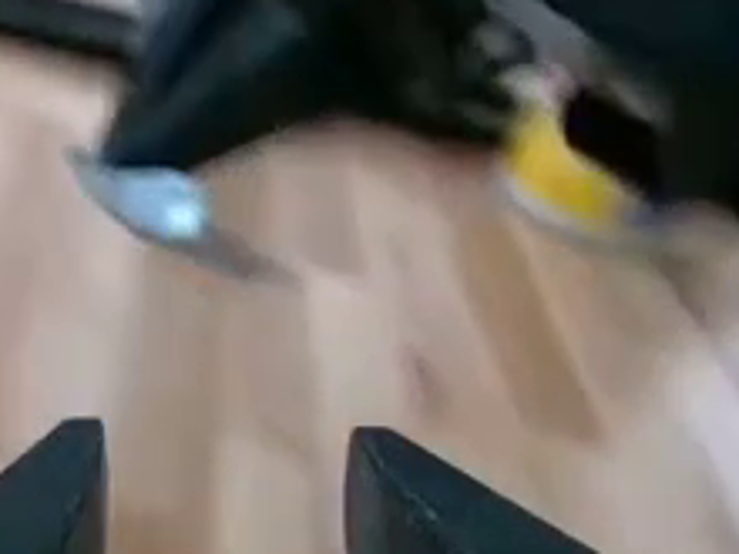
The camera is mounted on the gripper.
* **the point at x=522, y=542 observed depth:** 8.3 centimeters
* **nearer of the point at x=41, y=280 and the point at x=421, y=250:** The point at x=41, y=280
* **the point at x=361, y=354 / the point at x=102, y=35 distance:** 32.7 centimeters
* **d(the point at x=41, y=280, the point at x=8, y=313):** 3.3 centimeters
